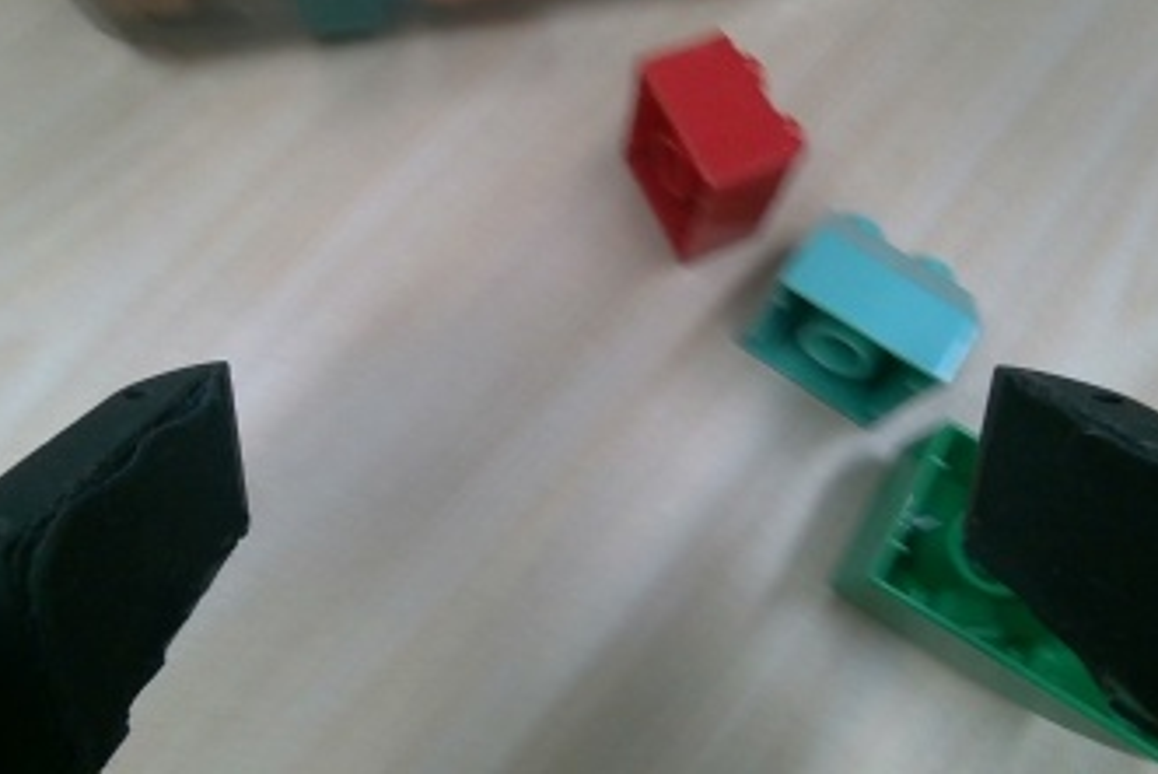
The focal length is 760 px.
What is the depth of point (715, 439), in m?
0.153
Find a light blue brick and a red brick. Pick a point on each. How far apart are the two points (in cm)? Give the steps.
Light blue brick: at (862, 316), depth ~ 12.9 cm
Red brick: at (711, 141), depth ~ 14.1 cm
Difference in the image plane ~ 4.0 cm
Depth difference = 14.1 - 12.9 = 1.2 cm
Straight-line distance = sqrt(difference in the image plane**2 + depth difference**2) = sqrt(4.0**2 + 1.2**2) = 4.2 cm
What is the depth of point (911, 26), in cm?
18.6
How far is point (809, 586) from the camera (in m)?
0.143
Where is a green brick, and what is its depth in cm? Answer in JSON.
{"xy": [956, 607], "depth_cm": 12.5}
